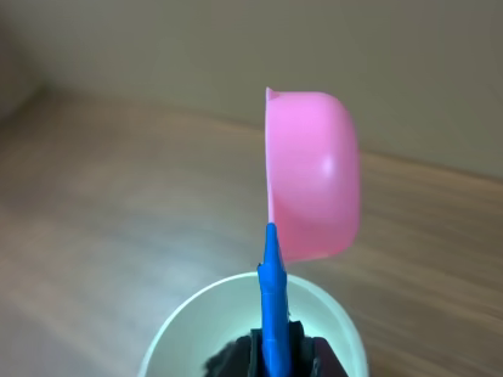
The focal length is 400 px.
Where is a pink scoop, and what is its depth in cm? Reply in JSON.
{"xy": [311, 153], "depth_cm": 13.3}
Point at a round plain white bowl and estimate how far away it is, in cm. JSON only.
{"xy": [214, 318], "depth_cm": 34.7}
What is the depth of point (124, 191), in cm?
57.8
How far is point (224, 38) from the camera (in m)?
0.492
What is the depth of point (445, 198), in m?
0.455
